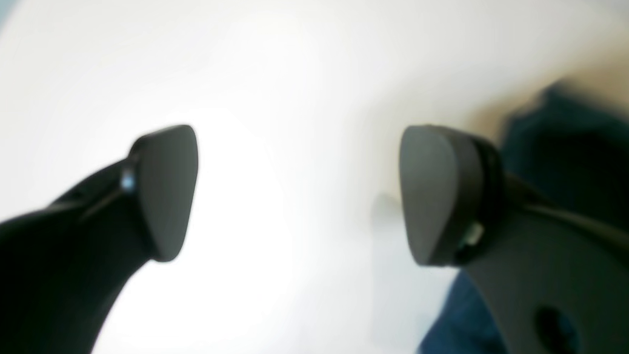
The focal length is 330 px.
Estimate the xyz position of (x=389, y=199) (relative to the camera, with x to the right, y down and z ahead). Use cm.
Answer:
(5.1, 1.5, 22.9)

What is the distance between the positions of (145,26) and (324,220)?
0.211m

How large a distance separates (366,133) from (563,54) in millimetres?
141

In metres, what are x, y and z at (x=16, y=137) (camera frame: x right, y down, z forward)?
(-0.250, -0.033, 0.263)

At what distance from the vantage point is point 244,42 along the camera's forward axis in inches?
9.85

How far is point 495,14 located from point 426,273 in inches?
7.33

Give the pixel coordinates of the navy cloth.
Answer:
(586,151)

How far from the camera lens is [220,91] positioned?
0.247 metres

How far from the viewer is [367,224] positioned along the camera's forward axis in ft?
0.757

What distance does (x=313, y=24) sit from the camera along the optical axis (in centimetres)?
24.5

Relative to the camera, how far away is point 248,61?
0.248 metres

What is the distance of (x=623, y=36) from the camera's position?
0.218 m

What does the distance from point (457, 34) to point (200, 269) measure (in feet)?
0.817

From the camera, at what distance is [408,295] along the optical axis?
0.725ft

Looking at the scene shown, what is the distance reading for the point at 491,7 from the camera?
0.764 feet
